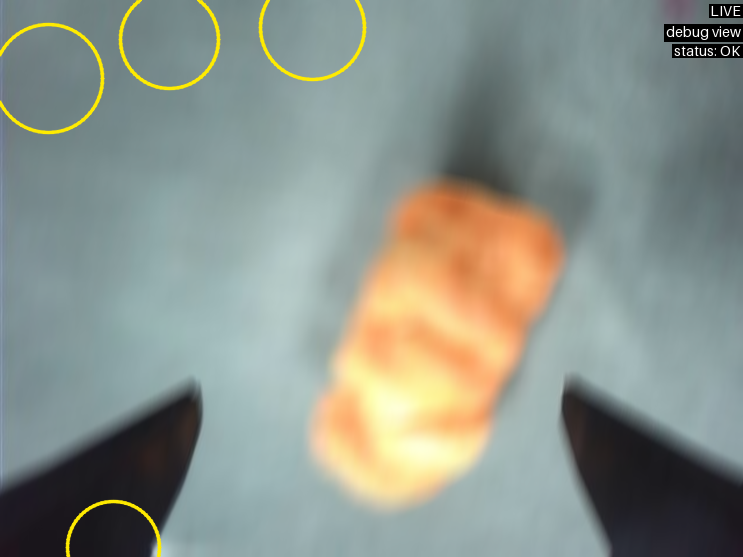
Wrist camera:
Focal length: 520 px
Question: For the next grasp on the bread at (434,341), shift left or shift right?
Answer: right

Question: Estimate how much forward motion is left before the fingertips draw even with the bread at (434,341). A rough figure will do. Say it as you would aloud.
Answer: thirty-six millimetres

